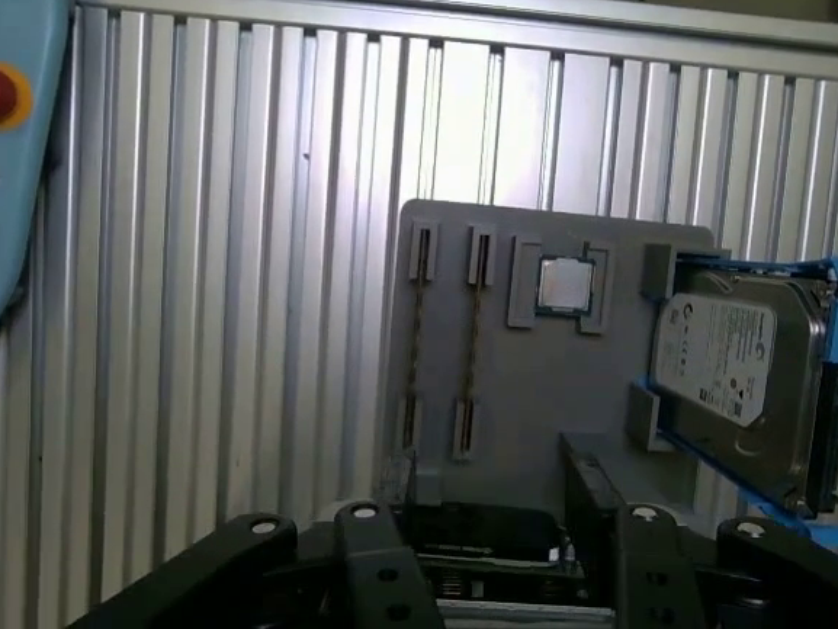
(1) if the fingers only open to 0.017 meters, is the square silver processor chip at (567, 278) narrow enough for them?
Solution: No
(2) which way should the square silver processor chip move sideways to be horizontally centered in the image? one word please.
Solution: left
